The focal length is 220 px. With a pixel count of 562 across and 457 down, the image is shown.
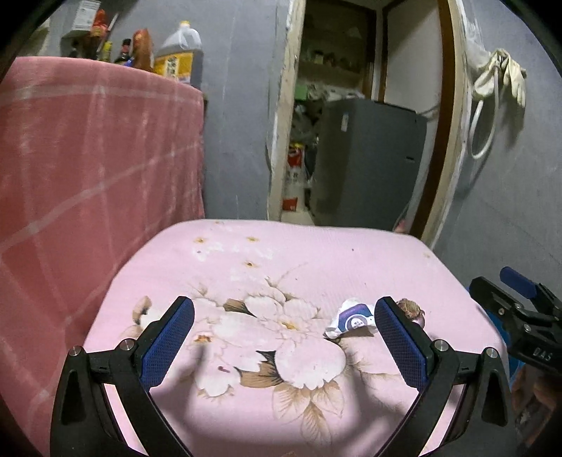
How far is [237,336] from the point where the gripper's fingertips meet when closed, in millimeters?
59

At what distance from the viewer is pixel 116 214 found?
0.208 m

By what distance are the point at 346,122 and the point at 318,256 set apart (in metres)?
0.954

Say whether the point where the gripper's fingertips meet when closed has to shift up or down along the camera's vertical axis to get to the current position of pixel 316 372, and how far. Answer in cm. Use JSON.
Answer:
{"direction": "down", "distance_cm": 6.0}

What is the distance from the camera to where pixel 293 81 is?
1.696 ft

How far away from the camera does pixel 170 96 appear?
277 mm

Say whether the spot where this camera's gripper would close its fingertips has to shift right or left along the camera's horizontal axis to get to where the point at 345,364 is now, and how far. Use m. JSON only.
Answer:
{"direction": "right", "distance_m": 0.047}

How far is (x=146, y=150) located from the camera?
0.256 m

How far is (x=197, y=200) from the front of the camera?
1.723ft

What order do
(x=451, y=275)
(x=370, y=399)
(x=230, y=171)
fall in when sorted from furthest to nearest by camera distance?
1. (x=230, y=171)
2. (x=451, y=275)
3. (x=370, y=399)

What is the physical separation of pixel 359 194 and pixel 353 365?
3.496 feet

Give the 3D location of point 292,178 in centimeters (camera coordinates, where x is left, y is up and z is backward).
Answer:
(-7.3, 43.2, -156.1)

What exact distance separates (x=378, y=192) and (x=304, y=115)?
831 millimetres

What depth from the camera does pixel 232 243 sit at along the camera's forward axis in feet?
0.891

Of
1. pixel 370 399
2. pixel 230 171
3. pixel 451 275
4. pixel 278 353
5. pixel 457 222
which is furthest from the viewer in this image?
pixel 457 222

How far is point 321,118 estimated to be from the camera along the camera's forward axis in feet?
4.293

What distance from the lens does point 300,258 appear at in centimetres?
26.9

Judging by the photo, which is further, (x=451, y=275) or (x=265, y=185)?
(x=265, y=185)

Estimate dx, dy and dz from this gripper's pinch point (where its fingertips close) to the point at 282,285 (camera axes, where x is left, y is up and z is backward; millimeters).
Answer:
(-1, -16, -94)

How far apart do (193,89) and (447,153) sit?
94.4cm

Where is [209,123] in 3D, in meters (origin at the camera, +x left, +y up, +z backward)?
(0.214, 0.333, -0.546)

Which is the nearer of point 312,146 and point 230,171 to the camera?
point 230,171

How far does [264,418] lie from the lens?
0.097 m

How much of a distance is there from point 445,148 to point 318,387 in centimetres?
99.1

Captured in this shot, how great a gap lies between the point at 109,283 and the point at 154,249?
0.253ft

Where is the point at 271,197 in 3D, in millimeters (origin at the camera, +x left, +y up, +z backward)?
(34, 129, -693)
